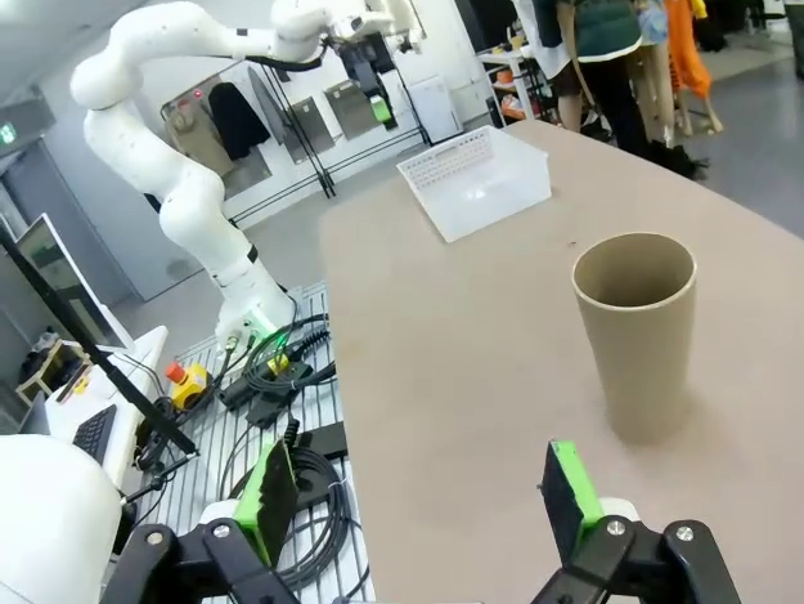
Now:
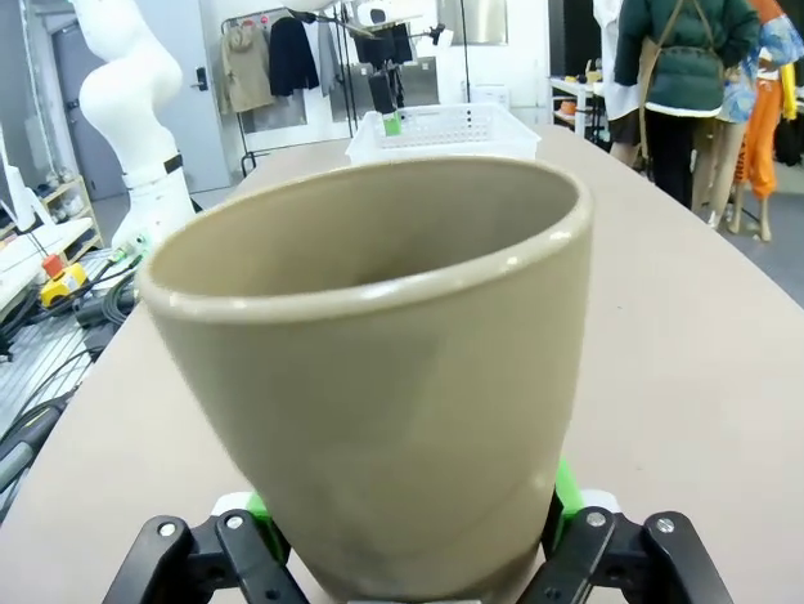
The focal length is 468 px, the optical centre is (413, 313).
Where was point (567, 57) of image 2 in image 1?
[483, 27]
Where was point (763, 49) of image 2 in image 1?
out of view
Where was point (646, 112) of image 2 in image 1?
[580, 64]
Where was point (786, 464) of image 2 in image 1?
[760, 296]
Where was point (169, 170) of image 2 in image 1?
[252, 260]
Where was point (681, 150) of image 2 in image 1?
[620, 85]
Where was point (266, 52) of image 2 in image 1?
[212, 123]
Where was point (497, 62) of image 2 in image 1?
[423, 57]
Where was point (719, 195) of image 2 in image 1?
[665, 109]
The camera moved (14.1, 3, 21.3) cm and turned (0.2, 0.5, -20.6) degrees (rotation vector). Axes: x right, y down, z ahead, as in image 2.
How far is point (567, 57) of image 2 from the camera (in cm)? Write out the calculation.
In image 1: (483, 27)
Lens distortion: too large to triangulate
Estimated depth: about 345.2 cm
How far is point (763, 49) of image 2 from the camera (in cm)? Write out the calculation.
In image 1: out of view, so can't triangulate
Estimated depth: about 134.7 cm
